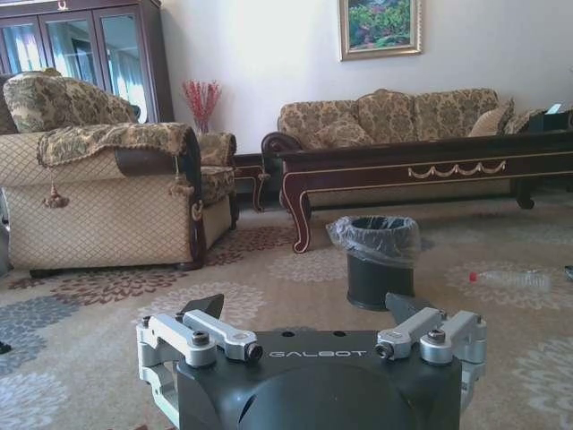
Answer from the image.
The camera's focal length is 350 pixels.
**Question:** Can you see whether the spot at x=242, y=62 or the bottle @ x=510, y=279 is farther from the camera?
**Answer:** The spot at x=242, y=62.

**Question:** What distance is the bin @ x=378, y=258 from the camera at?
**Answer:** 3.6 feet.

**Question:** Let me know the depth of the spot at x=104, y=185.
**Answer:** 5.1 feet.

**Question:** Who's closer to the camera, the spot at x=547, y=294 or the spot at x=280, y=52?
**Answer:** The spot at x=547, y=294.

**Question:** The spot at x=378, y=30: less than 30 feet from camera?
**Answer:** Yes.

